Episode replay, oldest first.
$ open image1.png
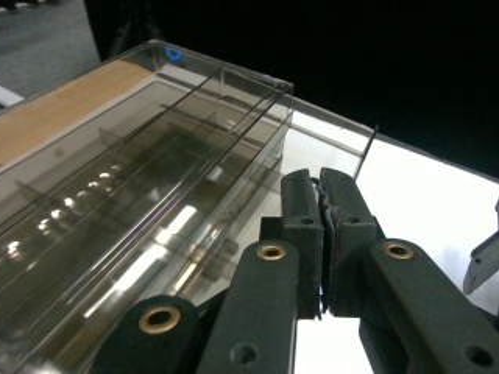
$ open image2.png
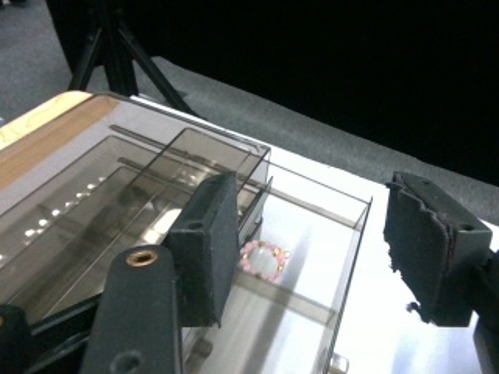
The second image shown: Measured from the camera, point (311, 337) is 23.9 centimeters away.
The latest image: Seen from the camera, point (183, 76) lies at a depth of 159.8 centimeters.
